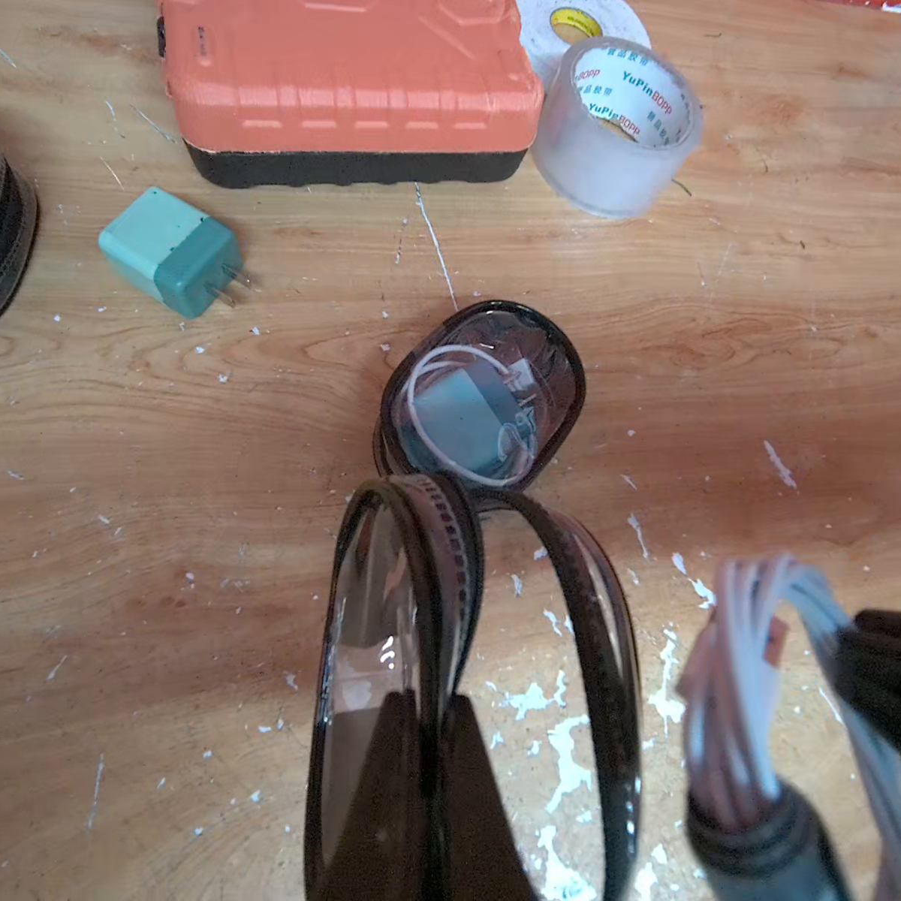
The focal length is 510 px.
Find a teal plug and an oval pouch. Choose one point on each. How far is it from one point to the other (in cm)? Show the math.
Teal plug: at (172, 251), depth ~ 24.3 cm
Oval pouch: at (483, 399), depth ~ 24.5 cm
Offset across the image ~ 16.4 cm
Depth offset = 24.5 - 24.3 = 0.2 cm
Straight-line distance = sqrt(offset across the image**2 + depth offset**2) = sqrt(16.4**2 + 0.2**2) = 16.4 cm
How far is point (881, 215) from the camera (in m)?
0.43
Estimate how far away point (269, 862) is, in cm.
19.2
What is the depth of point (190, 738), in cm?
20.1
